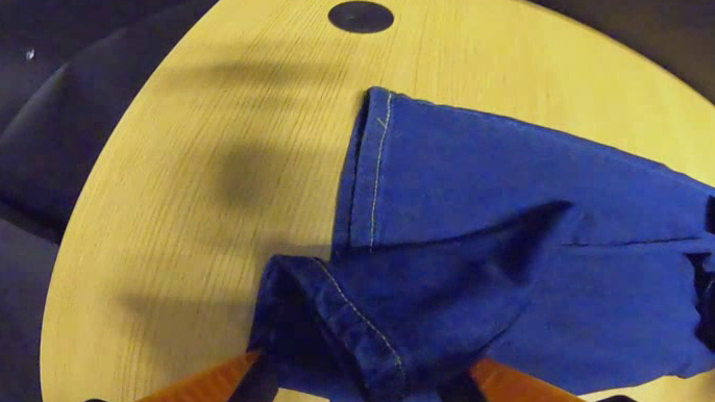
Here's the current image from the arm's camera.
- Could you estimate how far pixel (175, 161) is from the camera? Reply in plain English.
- Measured from the camera, pixel (175, 161) is 6.6 inches away.
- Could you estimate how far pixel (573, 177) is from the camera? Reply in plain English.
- Measured from the camera, pixel (573, 177) is 7.0 inches away.
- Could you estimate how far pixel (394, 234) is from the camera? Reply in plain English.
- Measured from the camera, pixel (394, 234) is 6.4 inches away.
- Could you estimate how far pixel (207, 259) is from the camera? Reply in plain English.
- Measured from the camera, pixel (207, 259) is 5.9 inches away.
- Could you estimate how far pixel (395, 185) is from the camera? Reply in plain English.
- Measured from the camera, pixel (395, 185) is 6.7 inches away.
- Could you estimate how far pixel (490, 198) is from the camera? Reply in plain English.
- Measured from the camera, pixel (490, 198) is 6.7 inches away.
